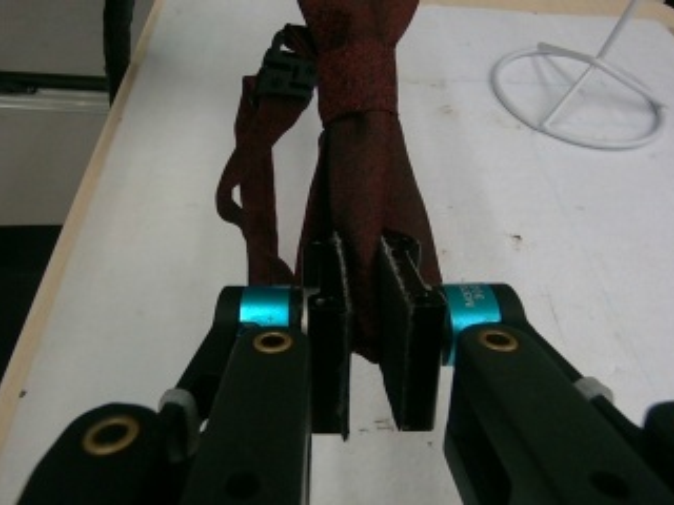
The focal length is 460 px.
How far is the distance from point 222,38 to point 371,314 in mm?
382

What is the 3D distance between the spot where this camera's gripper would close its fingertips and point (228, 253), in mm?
155

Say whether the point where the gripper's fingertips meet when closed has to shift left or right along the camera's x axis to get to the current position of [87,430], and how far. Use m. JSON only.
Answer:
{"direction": "left", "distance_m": 0.030}

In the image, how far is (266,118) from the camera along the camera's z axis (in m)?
0.12

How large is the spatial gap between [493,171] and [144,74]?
27.7 centimetres

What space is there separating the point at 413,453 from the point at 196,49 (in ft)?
1.16

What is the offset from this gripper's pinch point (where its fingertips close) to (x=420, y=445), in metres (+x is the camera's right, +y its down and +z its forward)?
(0.034, 0.078, 0.090)

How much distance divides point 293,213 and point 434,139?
0.13 meters

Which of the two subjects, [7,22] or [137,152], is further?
[7,22]

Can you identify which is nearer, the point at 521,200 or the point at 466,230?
the point at 466,230

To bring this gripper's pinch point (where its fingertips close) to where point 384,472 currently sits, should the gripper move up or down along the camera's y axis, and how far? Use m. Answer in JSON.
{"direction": "down", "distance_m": 0.086}

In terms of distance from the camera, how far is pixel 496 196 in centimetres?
30.7

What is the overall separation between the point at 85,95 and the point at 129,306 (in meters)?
1.67

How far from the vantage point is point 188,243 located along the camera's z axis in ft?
0.84

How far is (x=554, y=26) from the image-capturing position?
1.548 feet

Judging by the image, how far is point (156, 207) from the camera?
0.27 m

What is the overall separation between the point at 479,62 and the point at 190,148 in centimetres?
26.9

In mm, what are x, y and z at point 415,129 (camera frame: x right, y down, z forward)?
(58, -91, 343)

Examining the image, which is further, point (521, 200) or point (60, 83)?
point (60, 83)

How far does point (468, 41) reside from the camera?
436 millimetres

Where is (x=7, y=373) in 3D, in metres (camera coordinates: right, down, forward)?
(-0.152, 0.056, 0.201)

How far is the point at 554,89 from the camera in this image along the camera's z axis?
0.40 meters

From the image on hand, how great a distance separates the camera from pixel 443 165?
32.1 centimetres

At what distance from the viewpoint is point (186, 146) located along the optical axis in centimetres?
30.6

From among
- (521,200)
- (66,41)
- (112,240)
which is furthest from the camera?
(66,41)

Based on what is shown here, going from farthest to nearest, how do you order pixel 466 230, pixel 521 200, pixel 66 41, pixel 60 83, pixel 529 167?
1. pixel 66 41
2. pixel 60 83
3. pixel 529 167
4. pixel 521 200
5. pixel 466 230

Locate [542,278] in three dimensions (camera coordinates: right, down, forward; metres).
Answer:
(0.117, 0.015, 0.268)
